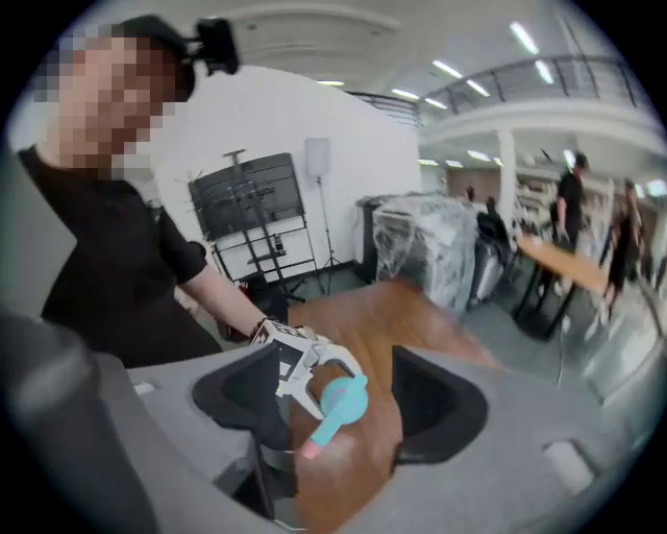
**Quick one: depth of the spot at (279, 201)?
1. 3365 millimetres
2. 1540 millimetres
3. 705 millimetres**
2

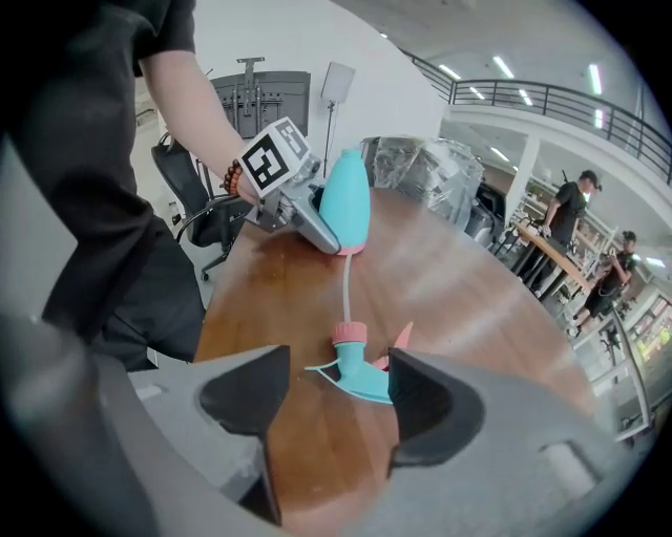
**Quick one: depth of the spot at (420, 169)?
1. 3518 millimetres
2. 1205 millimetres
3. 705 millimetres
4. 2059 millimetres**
3

